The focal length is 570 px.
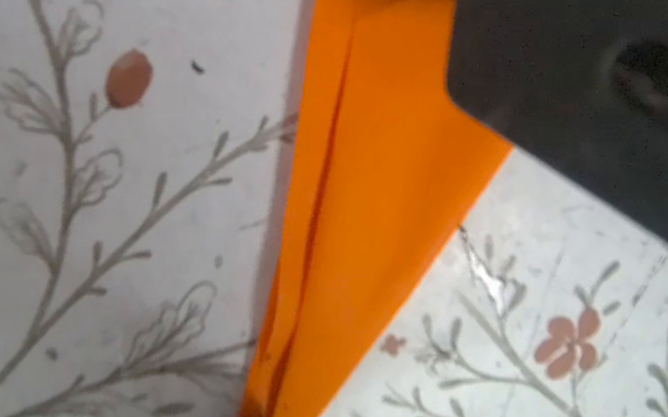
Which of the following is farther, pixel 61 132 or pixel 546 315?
pixel 546 315

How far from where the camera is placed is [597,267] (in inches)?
4.23

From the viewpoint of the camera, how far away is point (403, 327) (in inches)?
3.99

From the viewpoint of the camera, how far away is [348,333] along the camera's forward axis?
9.8 centimetres

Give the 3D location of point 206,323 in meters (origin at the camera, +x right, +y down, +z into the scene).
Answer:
(-0.021, 0.017, 0.092)

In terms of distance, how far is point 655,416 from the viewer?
0.404ft

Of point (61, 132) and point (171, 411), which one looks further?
point (171, 411)

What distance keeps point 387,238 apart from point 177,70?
0.040 metres

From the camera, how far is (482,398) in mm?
111

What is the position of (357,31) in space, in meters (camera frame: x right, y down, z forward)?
(0.003, -0.024, 0.081)

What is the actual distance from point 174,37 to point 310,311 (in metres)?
0.046

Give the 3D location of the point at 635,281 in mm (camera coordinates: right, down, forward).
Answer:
(51, 11, 110)

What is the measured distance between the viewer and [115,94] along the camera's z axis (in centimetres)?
7.5

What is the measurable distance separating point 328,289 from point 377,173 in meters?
0.019

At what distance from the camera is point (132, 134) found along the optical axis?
0.255 ft

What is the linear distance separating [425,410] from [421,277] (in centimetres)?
2.6

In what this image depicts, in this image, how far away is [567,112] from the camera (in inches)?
2.37

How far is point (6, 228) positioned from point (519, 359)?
0.087 meters

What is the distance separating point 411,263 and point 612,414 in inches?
2.08

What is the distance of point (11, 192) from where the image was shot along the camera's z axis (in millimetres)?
76

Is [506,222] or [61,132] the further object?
[506,222]
